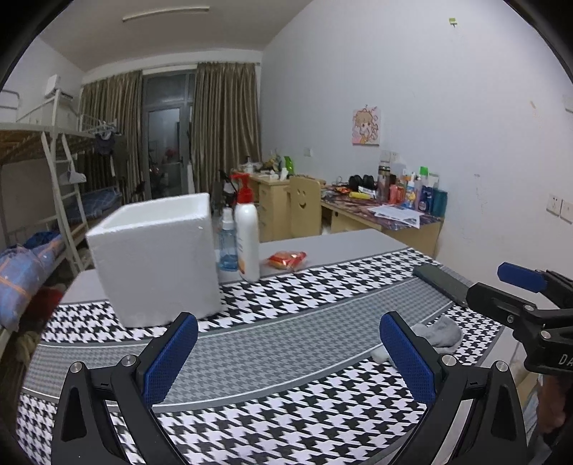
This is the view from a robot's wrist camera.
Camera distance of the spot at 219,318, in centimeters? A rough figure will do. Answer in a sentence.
The camera sees the spot at 219,318 at a depth of 32 cm.
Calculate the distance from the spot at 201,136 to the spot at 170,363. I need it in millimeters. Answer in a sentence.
The vector from the spot at 201,136 to the spot at 170,363 has a length of 3844 mm.
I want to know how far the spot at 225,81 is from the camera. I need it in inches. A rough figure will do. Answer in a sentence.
Along the camera's viewing axis, the spot at 225,81 is 112 in out.
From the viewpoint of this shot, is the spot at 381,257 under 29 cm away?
No.
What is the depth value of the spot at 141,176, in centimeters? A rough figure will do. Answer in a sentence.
Measured from the camera, the spot at 141,176 is 300 cm away.
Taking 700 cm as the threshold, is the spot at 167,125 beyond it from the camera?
No.
